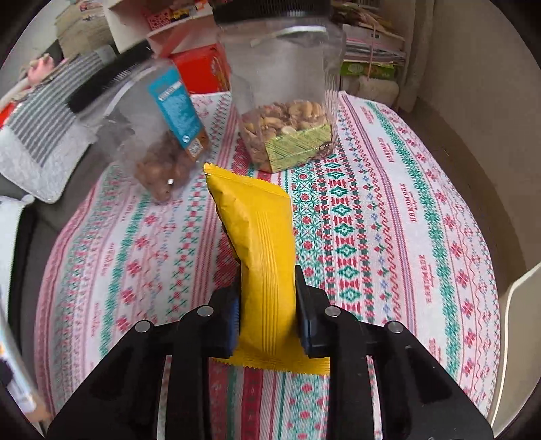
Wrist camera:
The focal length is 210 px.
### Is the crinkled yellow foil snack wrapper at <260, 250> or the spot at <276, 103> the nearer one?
the crinkled yellow foil snack wrapper at <260, 250>

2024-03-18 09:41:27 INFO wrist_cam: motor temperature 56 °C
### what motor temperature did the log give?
the log gave a motor temperature of 56 °c.

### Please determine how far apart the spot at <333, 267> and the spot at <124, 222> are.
0.233m

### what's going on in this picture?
a black two-fingered gripper is over a shiny gold-yellow wrapper on a patterned cloth, with two clear jars of nuts behind it.

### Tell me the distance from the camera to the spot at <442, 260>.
0.136m

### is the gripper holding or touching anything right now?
looks like a shiny yellow wrapper, between its fingers

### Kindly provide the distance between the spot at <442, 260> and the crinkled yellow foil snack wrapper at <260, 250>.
0.165m

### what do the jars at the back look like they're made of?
clear plastic or glass

